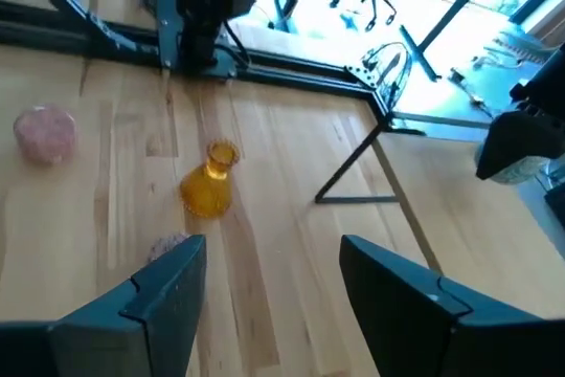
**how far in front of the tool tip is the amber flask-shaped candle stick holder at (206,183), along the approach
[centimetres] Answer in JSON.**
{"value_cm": 29.4}

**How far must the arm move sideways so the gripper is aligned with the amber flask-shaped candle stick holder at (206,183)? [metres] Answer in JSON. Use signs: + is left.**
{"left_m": 0.061}

